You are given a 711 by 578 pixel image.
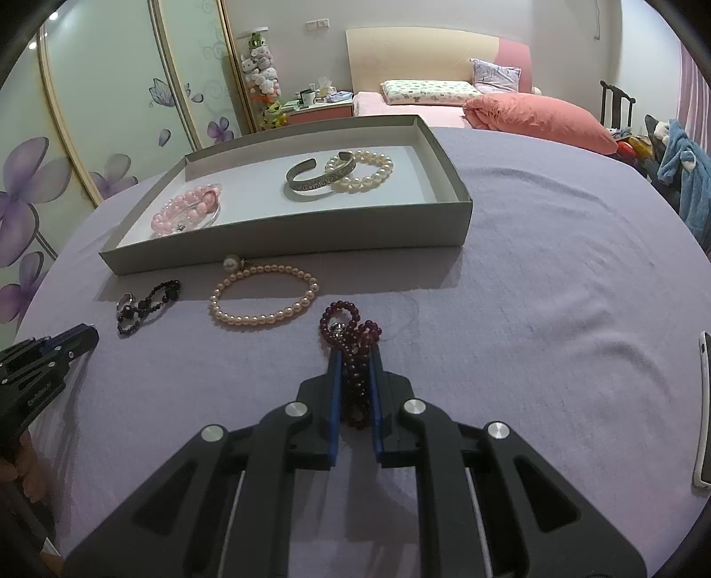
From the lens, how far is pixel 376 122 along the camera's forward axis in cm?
28.0

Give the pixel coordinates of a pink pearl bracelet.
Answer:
(264, 301)

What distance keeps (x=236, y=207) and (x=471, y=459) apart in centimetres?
25.9

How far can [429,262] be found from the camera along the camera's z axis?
164 millimetres

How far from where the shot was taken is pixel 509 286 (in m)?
0.146

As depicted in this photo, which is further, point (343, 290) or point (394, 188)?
point (394, 188)

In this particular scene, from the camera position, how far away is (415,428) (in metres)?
0.069

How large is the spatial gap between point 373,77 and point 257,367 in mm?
2146

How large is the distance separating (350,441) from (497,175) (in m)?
0.262

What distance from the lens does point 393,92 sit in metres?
1.361

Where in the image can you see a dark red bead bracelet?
(351,351)

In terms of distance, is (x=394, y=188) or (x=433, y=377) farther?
(x=394, y=188)

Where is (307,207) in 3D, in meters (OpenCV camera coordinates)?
(-0.039, -0.068, 0.216)

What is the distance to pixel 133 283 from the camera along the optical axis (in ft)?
0.623

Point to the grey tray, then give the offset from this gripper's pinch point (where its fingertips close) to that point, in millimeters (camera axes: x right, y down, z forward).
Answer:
[284,242], offset (-46, -67, 41)

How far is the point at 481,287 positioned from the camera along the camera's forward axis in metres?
0.148

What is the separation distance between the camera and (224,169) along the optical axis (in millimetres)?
307

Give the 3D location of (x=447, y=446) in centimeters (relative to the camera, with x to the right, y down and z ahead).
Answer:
(2.4, 4.0, 5.8)

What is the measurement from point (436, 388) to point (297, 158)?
28.3 cm

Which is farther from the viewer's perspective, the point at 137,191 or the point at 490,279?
the point at 137,191
